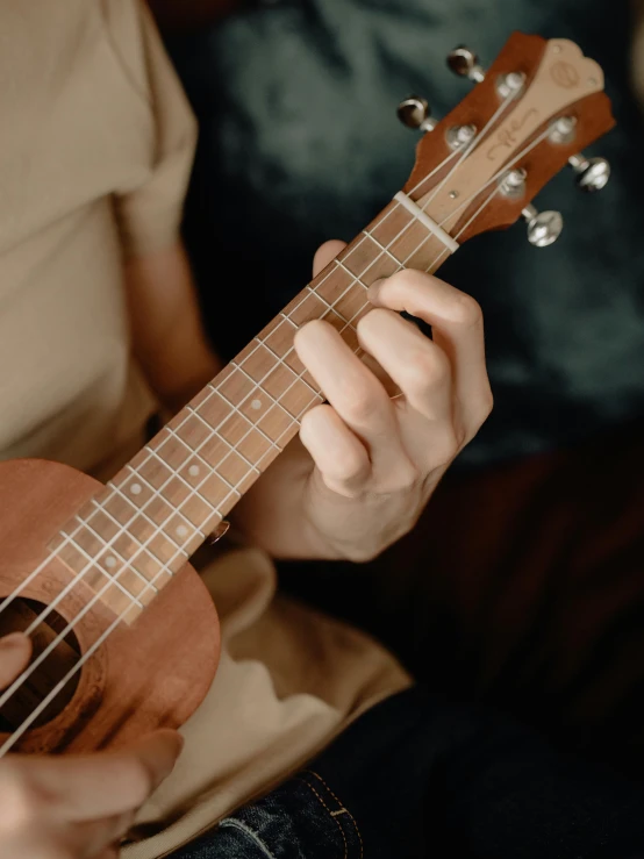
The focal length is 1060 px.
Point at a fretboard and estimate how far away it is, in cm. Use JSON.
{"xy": [227, 429], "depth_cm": 45.1}
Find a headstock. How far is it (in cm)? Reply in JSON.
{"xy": [508, 137], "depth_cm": 46.7}
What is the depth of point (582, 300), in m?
0.602
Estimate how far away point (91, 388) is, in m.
0.514
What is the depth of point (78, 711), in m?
0.445
